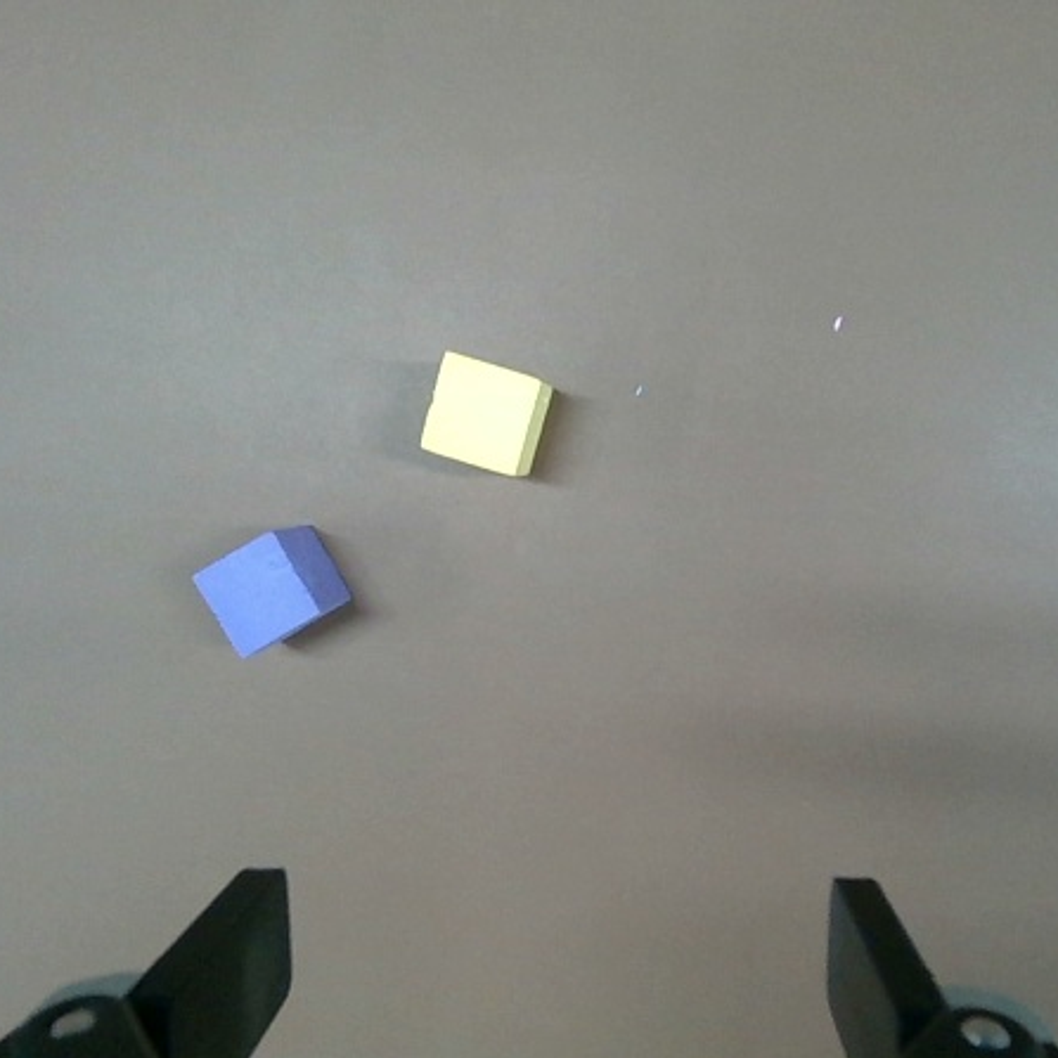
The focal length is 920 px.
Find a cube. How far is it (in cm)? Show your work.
Pixel: (275, 585)
Edge pixels: (218, 619), (328, 554)
Span in the image = √((328 - 218)² + (619 - 554)²) = 128 px
Physical span ≈ 7.8 cm
Depth = focal length × physical span / span in the image = 920 × 7.8 / 128 = 56.1 cm
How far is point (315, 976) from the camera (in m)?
0.648
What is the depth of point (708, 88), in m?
0.573
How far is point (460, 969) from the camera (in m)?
0.643
